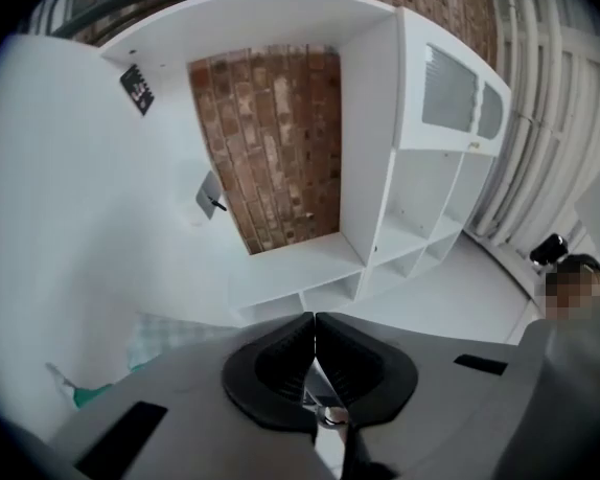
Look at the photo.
camera to the spot @ (x=176, y=338) distance pls
(in cm) Just the number. 20.4
What's the range from the camera to pixel (x=204, y=169)? (in cm) Just the number. 38.8
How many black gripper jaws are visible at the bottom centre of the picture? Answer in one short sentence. There are two black gripper jaws.
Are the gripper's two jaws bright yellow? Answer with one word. No
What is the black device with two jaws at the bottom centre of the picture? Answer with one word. Gripper
